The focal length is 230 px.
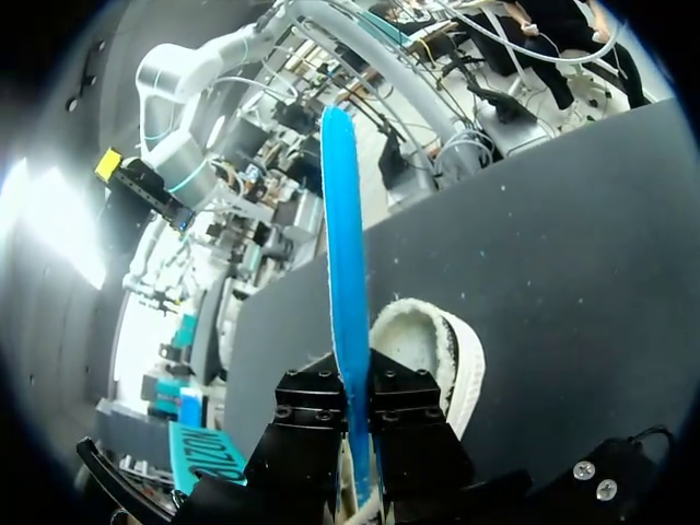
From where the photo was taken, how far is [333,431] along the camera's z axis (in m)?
0.061

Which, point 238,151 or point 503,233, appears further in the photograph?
point 238,151

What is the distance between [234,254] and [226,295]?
2.522 meters

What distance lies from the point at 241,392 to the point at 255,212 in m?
1.948

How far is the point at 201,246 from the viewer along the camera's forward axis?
3.308 meters

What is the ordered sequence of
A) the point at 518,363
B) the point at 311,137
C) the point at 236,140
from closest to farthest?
the point at 518,363
the point at 236,140
the point at 311,137

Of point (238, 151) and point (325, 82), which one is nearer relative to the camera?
point (238, 151)

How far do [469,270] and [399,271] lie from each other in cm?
7.3

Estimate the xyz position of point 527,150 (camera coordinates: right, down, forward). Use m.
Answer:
(0.162, -0.112, 0.151)

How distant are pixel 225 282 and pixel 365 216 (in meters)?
1.053

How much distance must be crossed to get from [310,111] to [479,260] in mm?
4186

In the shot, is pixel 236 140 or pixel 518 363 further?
pixel 236 140

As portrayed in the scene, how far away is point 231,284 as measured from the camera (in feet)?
3.811

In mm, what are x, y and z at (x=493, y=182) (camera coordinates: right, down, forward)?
(126, -80, 174)

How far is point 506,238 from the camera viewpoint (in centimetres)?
15.0

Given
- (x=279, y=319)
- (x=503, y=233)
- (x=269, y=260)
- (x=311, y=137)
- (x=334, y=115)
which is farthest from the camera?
(x=269, y=260)

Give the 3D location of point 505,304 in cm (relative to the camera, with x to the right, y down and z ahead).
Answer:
(10.3, 2.4, 13.5)

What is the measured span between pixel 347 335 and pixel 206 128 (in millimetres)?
6214

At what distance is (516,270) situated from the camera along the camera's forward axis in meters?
0.137

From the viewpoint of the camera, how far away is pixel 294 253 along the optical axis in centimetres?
216.3

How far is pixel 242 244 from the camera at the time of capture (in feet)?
11.628

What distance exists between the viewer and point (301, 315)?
13.11 inches

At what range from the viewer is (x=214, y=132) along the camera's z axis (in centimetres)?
428.0
